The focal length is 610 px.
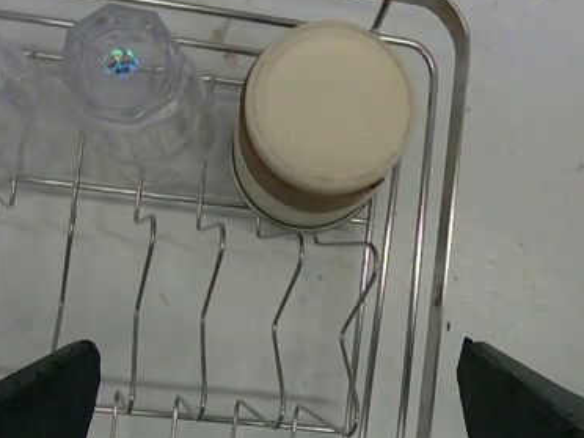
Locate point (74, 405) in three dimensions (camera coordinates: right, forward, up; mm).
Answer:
(-46, 127, -40)

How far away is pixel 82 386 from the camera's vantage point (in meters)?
0.13

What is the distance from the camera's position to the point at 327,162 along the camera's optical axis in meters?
0.23

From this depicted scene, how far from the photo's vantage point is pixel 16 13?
0.34 metres

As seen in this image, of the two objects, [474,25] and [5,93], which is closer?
[5,93]

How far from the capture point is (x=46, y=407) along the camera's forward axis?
11.6cm

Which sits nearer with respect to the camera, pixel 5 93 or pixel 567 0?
pixel 5 93

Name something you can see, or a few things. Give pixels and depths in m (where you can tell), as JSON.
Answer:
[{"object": "beige-brown cup", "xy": [325, 116], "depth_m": 0.231}, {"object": "clear glass", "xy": [124, 62]}]

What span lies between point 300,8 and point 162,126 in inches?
5.43

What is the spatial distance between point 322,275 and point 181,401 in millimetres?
102

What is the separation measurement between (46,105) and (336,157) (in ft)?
0.60

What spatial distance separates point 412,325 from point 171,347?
132 millimetres

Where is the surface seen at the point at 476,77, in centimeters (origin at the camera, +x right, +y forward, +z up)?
(10.5, 35.6, 8.0)

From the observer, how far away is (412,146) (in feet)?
1.14

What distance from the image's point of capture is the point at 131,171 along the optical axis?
31.0 centimetres

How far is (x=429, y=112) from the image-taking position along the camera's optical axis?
34.6 cm

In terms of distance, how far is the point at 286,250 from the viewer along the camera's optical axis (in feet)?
1.10
